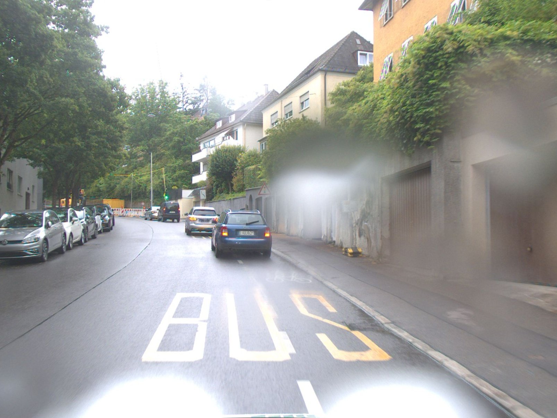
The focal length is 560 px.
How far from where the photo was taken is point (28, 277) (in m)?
12.5

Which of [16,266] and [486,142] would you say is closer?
[486,142]

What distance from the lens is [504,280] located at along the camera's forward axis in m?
10.7

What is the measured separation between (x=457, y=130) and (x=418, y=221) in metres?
2.88

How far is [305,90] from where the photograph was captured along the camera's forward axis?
4636cm

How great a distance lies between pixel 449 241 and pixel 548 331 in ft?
16.9

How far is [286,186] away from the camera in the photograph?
27146mm

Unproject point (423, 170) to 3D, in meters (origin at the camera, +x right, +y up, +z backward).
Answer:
(3.48, 0.87, -13.58)

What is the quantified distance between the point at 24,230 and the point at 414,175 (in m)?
10.9

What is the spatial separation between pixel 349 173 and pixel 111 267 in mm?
7669

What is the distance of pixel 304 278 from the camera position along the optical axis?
1279cm

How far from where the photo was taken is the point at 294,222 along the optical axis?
28824 mm

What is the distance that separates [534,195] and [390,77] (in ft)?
17.5

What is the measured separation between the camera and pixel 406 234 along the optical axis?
1471 centimetres

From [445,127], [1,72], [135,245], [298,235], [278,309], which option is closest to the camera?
[278,309]

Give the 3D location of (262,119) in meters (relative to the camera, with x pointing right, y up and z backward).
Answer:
(-1.90, 9.96, -65.85)

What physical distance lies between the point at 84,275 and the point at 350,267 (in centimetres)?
659

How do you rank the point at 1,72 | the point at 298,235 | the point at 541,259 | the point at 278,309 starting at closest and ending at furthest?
the point at 278,309 → the point at 541,259 → the point at 1,72 → the point at 298,235

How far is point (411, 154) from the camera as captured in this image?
1355 centimetres

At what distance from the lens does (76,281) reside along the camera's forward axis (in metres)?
11.3

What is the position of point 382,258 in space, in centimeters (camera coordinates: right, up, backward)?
(292, -131, -1581)

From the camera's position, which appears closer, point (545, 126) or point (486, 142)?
point (545, 126)

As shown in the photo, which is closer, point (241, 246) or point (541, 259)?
point (541, 259)
